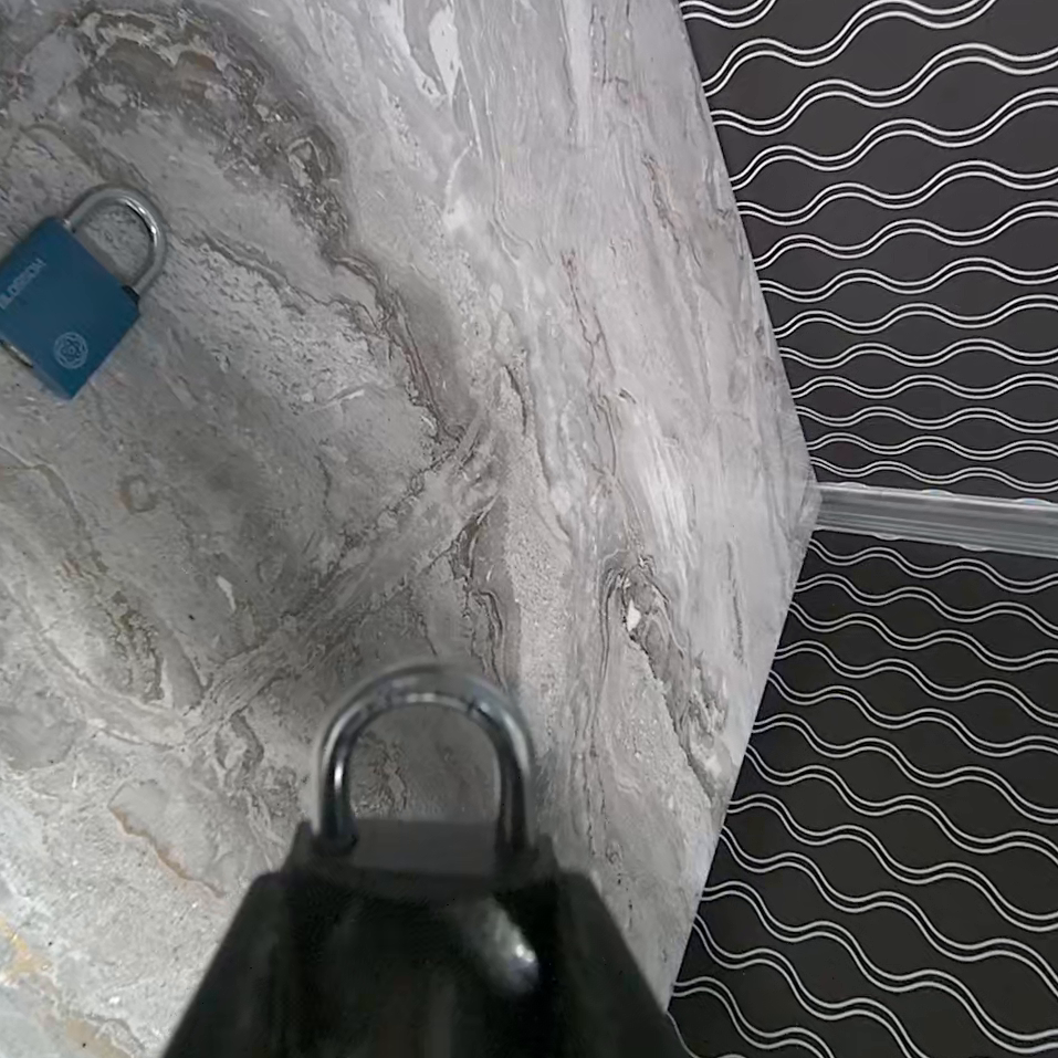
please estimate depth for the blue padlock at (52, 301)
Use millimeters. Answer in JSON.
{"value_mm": 215}

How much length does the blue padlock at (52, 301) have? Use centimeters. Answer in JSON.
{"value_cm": 6.5}

